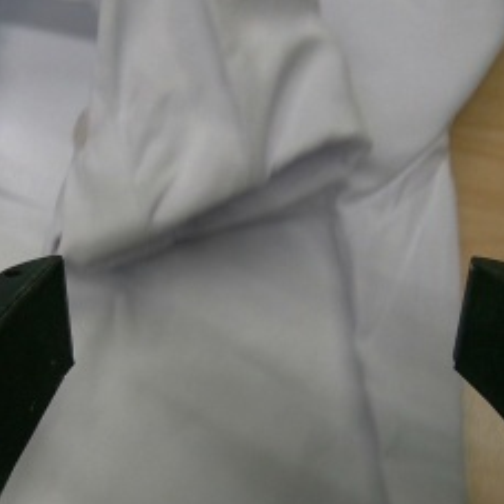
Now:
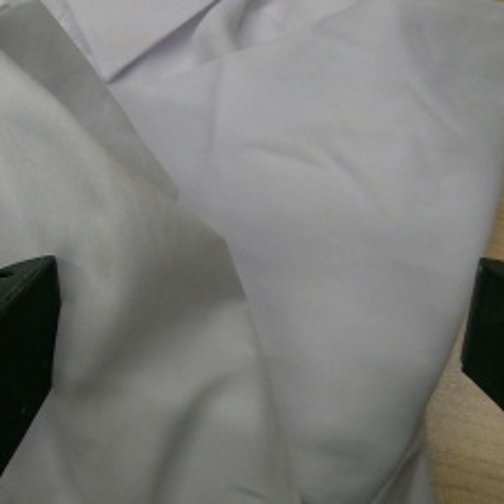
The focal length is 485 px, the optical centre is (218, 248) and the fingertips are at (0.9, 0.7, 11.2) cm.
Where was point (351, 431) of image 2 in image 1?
[395, 115]
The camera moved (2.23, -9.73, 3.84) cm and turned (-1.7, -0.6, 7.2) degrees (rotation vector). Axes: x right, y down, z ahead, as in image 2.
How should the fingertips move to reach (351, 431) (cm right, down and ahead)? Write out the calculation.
Match in image 1: (395, 115)
Lens distortion: small
Without the rotation = (395, 115) rotated by (1.7, 0.6, -7.2) degrees = (383, 77)
Parallax in y = 77 - 431 = -354 px
Pixels from centre = 77 - 248 = -171 px
Depth = (focal length * move down - pixels from centre * move ahead) / parallax = (485 * (-9.73) - (-171) * 3.84) / (-354) = (-4719.05 - (-656.64)) / (-354) = -4062.41 / (-354) = 11.5 cm
Right of the camera = (x - centre x) * depth / focal length = (351 - 218) * 11.5 / 485 = 3.2 cm
Down from the camera = (y - centre y) * depth / focal length = (431 - 248) * 11.5 / 485 = 4.3 cm
Offset = (right, down, depth) - fingertips = (3.2, 4.3, 11.5) - (0.9, 0.7, 11.2) = (2.3, 3.6, 0.3) cm
Between the fingers? no
